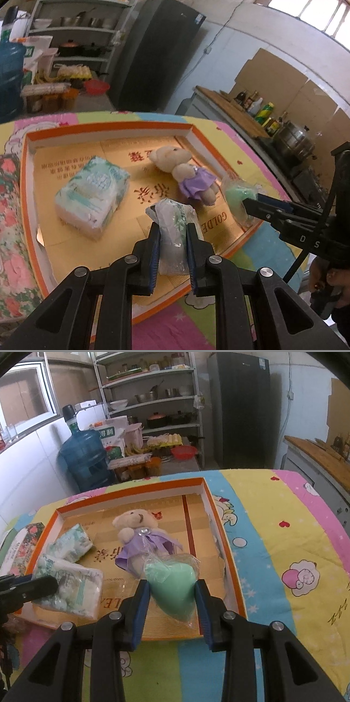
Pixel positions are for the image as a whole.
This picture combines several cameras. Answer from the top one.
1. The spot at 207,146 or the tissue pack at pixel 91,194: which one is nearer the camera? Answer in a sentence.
When the spot at 207,146 and the tissue pack at pixel 91,194 are compared by distance to the camera, the closer is the tissue pack at pixel 91,194.
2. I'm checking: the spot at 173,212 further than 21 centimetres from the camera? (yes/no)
no
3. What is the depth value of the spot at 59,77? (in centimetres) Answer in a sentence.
The camera sees the spot at 59,77 at a depth of 81.1 centimetres.
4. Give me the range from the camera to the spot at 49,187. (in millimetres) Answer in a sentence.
The camera sees the spot at 49,187 at a depth of 148 millimetres.
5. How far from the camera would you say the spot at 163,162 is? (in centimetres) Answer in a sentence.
The camera sees the spot at 163,162 at a depth of 21.3 centimetres.
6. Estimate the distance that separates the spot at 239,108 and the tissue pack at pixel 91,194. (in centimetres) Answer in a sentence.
As the crow flies, the spot at 239,108 to the tissue pack at pixel 91,194 is 130.6 centimetres.
